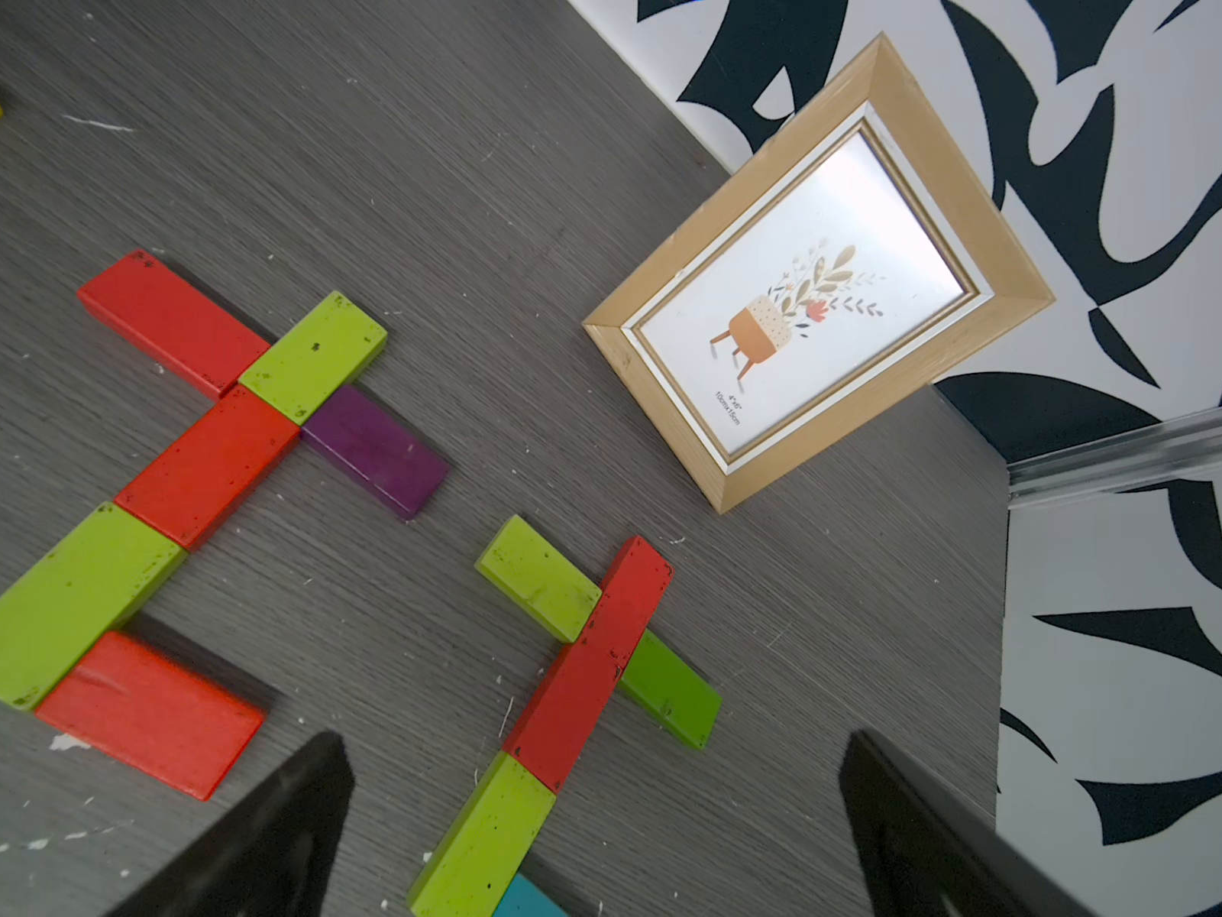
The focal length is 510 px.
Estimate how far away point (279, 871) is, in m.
0.07
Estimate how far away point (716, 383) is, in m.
0.30
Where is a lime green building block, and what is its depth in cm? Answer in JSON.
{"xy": [461, 883], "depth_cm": 20.2}
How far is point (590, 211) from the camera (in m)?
0.36
